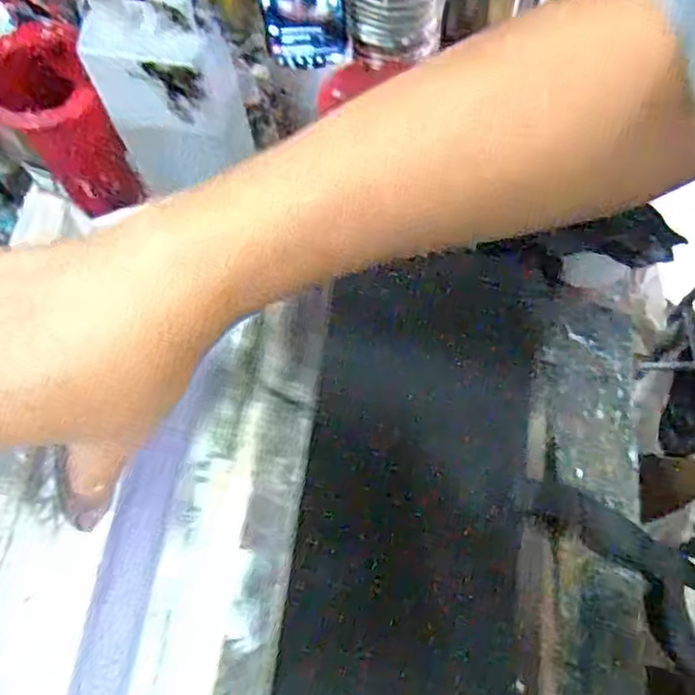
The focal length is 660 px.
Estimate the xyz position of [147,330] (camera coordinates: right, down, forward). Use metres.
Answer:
(-0.066, -0.006, 0.227)

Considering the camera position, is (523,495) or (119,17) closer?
(119,17)

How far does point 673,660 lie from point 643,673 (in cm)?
2.7

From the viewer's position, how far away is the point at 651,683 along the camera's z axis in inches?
19.74

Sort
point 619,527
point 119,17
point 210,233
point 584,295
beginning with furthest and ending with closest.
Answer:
point 584,295
point 619,527
point 119,17
point 210,233

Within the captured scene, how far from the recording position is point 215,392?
0.30 metres

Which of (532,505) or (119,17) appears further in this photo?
(532,505)

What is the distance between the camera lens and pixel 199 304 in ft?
0.75

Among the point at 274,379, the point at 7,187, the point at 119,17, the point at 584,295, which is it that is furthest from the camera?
the point at 7,187

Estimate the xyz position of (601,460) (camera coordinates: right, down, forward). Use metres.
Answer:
(0.226, 0.100, 0.567)

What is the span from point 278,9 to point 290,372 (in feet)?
1.47

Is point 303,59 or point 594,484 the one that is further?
point 303,59

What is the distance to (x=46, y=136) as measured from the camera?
55.6 centimetres

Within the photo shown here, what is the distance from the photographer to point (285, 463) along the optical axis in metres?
0.30

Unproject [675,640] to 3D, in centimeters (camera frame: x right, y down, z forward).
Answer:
(26.5, 23.7, 51.2)

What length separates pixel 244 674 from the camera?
0.26 meters

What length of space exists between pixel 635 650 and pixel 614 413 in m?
0.20

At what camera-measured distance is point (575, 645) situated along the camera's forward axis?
516mm

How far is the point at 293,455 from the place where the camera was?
301mm

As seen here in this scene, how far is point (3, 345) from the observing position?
0.775ft

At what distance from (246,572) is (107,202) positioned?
46.8 centimetres

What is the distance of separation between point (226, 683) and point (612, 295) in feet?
1.73

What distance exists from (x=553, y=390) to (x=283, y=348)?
0.36 meters
